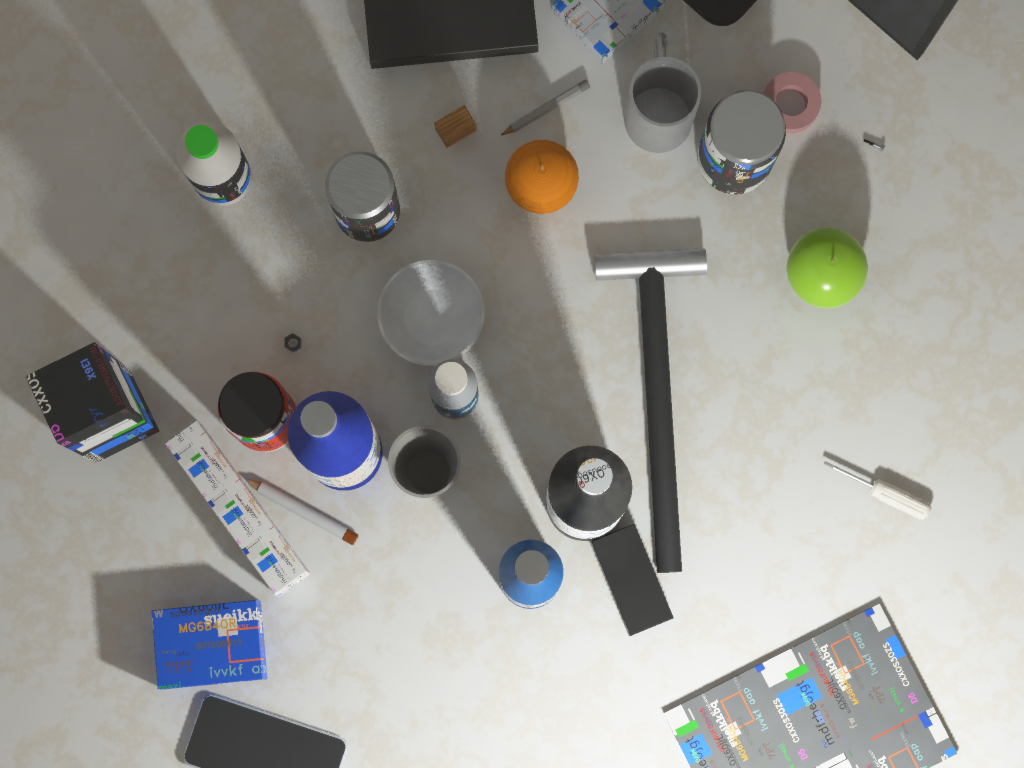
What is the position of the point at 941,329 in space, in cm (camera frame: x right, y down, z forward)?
(42.9, -5.4, 225.1)

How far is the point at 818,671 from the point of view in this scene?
86.51 inches

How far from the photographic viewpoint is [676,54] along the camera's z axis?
2.29 metres

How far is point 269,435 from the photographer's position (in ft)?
6.99

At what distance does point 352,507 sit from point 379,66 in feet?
1.47

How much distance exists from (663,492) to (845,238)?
30.5cm

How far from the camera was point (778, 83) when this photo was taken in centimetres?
226.4

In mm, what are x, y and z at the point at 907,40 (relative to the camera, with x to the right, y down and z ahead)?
(378, -329, 2157)

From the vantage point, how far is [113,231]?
2265 millimetres

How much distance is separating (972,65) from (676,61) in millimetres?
328

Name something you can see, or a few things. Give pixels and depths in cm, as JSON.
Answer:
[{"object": "bottle", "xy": [588, 492], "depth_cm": 193.2}, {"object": "can", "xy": [363, 196], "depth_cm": 214.5}]

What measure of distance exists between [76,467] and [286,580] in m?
0.25

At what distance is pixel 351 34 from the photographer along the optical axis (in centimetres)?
229.1

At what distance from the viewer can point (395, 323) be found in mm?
2242

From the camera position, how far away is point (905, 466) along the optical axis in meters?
2.23
